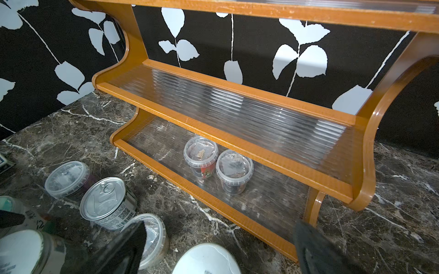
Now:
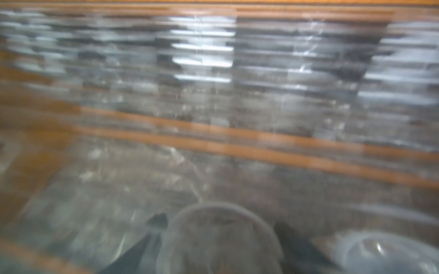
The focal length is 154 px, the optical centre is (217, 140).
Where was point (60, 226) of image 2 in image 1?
[147, 141]
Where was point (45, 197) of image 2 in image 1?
[143, 131]
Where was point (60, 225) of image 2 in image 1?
[147, 141]
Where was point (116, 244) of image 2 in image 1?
[165, 153]
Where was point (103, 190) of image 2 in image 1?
[165, 135]
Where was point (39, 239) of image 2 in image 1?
[139, 143]
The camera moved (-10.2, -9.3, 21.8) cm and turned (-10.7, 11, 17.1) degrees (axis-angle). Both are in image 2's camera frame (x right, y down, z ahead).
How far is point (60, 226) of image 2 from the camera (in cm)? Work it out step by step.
Match in image 1: (147, 141)
Lens distortion: small, but non-square pixels can throw off triangulation
Depth by eye: about 17.3 cm
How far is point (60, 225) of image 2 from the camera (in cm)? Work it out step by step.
Match in image 1: (147, 141)
Lens distortion: small, but non-square pixels can throw off triangulation
Depth by eye: about 17.4 cm
